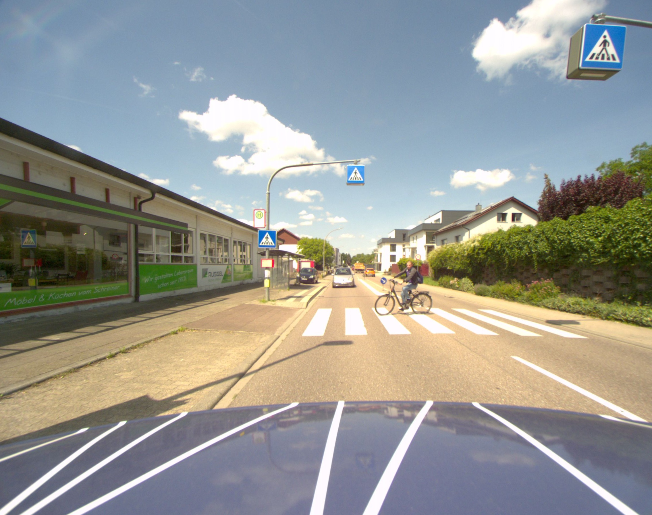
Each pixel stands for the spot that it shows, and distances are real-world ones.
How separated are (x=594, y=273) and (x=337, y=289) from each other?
13845 mm

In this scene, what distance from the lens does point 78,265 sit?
41.3ft

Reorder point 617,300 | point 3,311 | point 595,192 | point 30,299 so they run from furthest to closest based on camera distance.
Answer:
1. point 595,192
2. point 617,300
3. point 30,299
4. point 3,311

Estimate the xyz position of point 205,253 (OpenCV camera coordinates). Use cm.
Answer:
(-711, -18, 1613)

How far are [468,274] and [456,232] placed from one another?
20.3 meters

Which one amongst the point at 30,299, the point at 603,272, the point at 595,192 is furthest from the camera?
the point at 595,192

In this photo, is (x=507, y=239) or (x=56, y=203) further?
(x=507, y=239)

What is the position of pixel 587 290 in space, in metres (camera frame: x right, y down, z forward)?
(9.90, 1.23, 9.21)

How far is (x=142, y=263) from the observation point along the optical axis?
40.8 ft

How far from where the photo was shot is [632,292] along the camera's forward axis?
7.54 meters

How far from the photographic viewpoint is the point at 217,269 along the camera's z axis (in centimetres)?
1711

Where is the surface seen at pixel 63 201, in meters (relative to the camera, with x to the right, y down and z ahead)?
(-5.61, -1.18, 6.07)

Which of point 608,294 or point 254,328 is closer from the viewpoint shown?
point 254,328

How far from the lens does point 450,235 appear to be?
37864mm

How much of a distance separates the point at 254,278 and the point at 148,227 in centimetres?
1588

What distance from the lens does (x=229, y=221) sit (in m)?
17.1

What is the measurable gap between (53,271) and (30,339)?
7.80 m

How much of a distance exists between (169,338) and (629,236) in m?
12.7

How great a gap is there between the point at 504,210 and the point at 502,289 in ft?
83.0

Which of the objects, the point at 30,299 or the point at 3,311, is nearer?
the point at 3,311

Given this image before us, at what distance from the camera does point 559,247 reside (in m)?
9.63

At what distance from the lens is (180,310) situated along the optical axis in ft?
31.0

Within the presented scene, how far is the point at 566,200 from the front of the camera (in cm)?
1277
